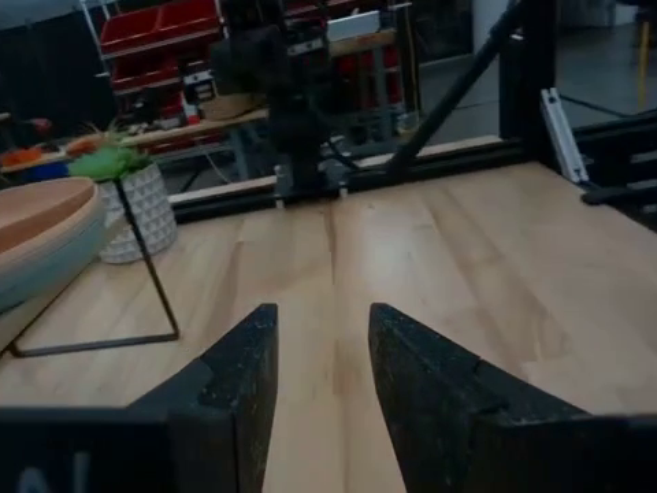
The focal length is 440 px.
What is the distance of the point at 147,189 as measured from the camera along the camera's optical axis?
0.635m

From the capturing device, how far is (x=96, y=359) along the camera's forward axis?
17.24 inches

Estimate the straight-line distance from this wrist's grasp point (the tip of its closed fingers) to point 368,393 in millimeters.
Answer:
248

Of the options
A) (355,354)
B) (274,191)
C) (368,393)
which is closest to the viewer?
(368,393)

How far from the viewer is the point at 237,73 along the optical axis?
48.2 centimetres

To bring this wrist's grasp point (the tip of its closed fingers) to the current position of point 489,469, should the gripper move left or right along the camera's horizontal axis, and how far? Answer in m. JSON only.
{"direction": "right", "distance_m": 0.020}

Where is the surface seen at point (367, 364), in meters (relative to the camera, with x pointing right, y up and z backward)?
(0.031, -0.097, -0.368)

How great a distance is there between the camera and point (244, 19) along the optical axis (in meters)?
0.517

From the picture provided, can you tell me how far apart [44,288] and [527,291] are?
0.394 meters

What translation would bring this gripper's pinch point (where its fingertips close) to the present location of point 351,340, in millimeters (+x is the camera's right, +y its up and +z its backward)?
(19, -64, -291)

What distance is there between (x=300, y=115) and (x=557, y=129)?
368 millimetres

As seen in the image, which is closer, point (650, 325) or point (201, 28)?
point (650, 325)

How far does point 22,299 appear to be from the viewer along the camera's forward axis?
9.79 inches

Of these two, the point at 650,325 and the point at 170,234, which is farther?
the point at 170,234

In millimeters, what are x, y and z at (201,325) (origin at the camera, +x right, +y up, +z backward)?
(-136, -84, -463)

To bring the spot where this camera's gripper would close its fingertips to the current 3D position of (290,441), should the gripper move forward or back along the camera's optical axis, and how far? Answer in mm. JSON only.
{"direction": "forward", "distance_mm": 200}

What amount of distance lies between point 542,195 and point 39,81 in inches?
177.51

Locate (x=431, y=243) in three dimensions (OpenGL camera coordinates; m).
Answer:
(0.122, 0.004, -0.543)

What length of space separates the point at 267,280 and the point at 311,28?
292 mm

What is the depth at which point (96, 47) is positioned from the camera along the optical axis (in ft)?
12.392

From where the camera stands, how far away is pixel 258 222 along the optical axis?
0.703 m

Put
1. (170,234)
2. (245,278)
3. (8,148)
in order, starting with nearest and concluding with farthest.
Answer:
(245,278) → (170,234) → (8,148)

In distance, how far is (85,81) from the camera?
149.78 inches

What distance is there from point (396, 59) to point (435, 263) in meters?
3.114

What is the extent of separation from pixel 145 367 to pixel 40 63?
446.2 cm

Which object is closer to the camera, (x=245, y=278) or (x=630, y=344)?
(x=630, y=344)

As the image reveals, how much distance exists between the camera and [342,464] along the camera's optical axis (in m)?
0.287
